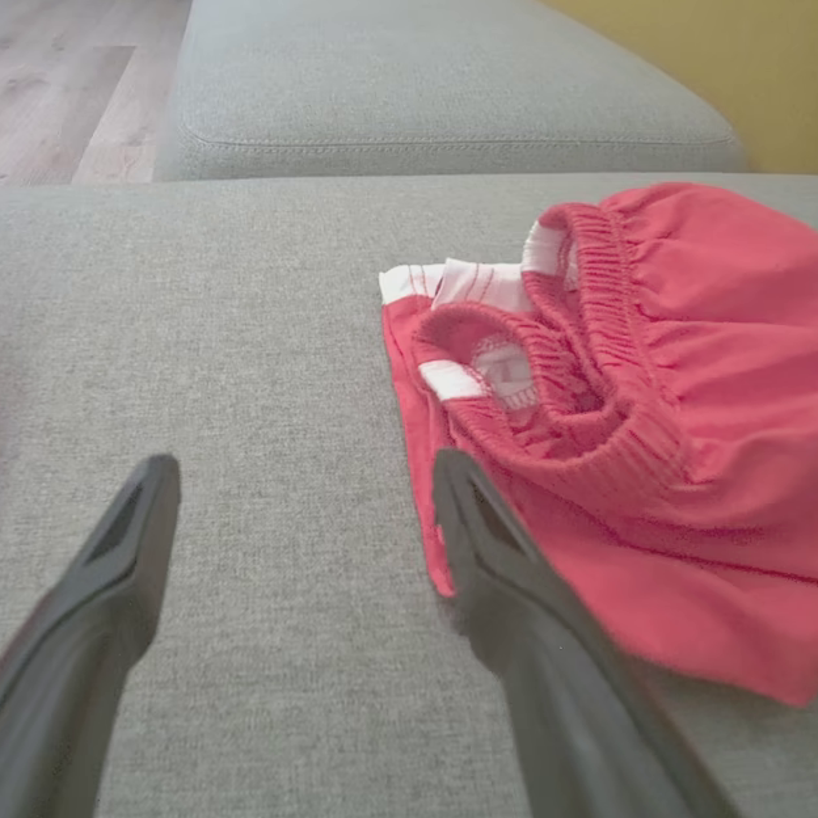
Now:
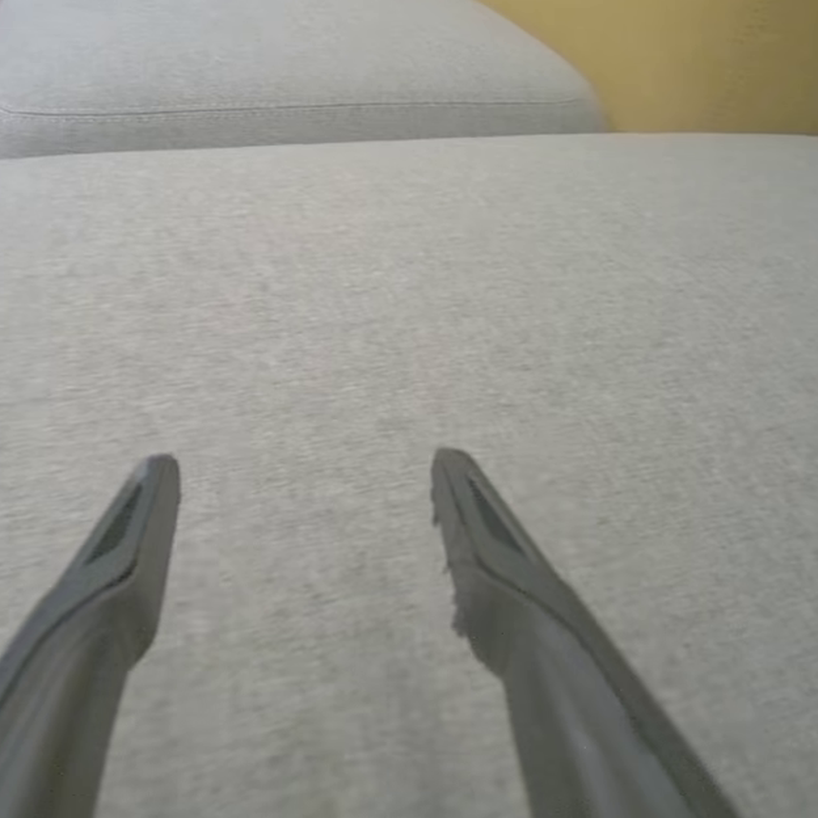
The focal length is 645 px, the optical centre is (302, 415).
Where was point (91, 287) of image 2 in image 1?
[320, 278]
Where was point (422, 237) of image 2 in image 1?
hidden
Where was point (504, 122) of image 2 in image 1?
[645, 161]
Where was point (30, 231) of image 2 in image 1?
[264, 235]
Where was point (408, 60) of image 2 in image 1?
[556, 103]
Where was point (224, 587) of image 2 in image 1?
hidden
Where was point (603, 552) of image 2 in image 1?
hidden
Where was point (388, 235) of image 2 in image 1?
hidden
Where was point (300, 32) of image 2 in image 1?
[458, 76]
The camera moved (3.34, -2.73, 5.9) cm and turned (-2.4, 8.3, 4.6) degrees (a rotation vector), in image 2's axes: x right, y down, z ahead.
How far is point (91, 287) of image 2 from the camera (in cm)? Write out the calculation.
In image 1: (320, 278)
Lens distortion: small
Without the rotation = (320, 278) rotated by (2.4, -8.3, -4.6) degrees = (214, 251)
Disparity in x = 214 - 91 = 123 px
Pixels from centre = 214 - 302 = -88 px
Depth = (focal length × move right - pixels from centre × move ahead) / disparity = (645 × 3.34 - (-88) × 5.9) / 123 = (2154.3 - (-519.2)) / 123 = 2673.5 / 123 = 21.7 cm
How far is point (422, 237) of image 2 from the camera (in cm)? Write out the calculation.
In image 1: hidden, so can't triangulate
Estimated depth ≈ 25.0 cm
